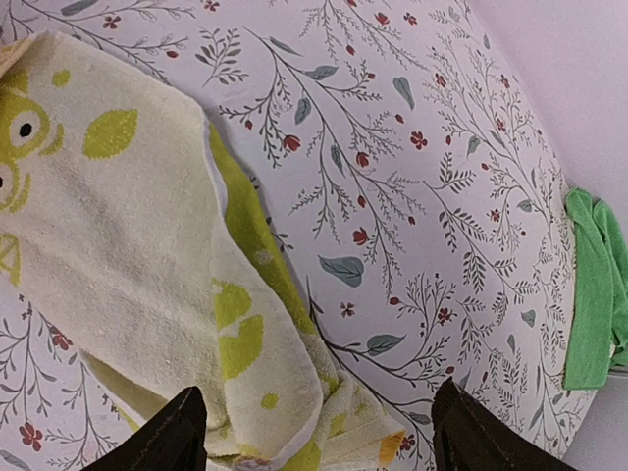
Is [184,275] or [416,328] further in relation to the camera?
[416,328]

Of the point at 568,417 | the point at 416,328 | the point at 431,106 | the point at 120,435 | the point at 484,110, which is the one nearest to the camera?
the point at 120,435

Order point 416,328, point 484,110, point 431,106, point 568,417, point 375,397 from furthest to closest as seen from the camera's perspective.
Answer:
point 568,417, point 484,110, point 431,106, point 416,328, point 375,397

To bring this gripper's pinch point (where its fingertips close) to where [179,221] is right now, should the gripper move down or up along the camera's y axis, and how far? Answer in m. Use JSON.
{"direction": "up", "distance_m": 0.059}

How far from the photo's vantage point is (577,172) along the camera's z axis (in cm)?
36.2

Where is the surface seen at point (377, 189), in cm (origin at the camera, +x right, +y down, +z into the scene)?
(4.4, -3.1, 23.4)

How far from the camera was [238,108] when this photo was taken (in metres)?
0.203

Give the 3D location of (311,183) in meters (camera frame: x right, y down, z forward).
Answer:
(-0.003, -0.033, 0.216)

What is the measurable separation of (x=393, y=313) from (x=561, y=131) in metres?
0.361

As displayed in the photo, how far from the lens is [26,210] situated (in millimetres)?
139

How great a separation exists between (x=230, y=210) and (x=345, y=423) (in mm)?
151

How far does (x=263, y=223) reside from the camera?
19.1 cm

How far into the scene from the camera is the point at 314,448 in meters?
0.172

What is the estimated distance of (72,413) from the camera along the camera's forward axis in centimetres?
13.9

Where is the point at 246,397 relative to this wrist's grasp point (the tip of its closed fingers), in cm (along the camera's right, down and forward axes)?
(-3.8, 3.6, 6.9)

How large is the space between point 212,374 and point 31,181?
0.155 meters

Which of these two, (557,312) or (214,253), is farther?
(557,312)

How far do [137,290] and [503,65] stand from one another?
0.448 m

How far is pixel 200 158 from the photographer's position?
188 millimetres

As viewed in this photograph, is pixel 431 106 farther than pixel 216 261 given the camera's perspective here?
Yes

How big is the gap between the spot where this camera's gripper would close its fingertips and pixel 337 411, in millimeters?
110

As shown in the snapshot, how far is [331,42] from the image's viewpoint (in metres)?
0.238

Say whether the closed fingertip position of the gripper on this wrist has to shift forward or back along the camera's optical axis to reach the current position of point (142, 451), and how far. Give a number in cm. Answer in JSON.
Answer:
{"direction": "back", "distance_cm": 3.7}

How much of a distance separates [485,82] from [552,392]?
37.4 cm

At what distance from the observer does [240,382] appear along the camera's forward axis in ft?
0.541

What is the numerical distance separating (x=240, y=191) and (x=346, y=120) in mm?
99

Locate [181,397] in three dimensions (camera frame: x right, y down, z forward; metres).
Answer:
(-0.038, 0.046, 0.081)
